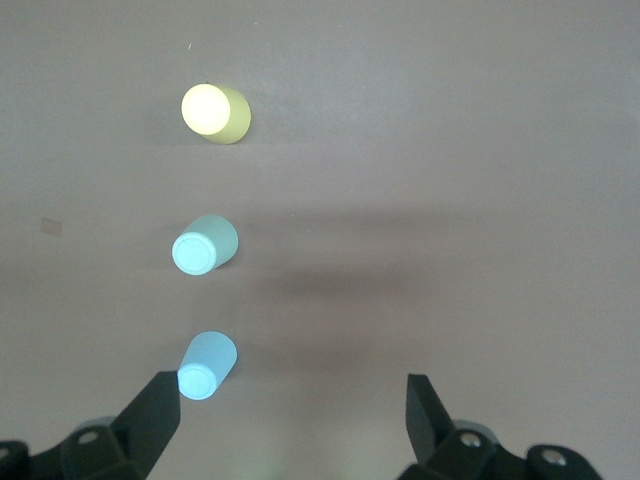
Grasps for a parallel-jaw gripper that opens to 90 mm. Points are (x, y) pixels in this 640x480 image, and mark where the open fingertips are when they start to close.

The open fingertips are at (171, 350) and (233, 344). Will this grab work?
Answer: No

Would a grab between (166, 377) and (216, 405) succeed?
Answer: No

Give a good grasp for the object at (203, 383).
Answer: [[177, 354], [230, 380]]

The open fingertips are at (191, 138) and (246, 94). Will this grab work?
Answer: Yes

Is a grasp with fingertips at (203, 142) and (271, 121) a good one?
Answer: No

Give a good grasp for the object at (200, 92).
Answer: [[210, 145], [227, 78]]

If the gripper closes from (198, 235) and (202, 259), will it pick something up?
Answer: No

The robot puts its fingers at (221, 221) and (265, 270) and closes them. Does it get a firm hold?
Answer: No

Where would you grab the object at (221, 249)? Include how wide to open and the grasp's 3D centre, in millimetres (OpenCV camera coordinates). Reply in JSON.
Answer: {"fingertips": [[183, 222], [225, 270]], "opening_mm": 83, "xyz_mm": [-155, 7, 511]}

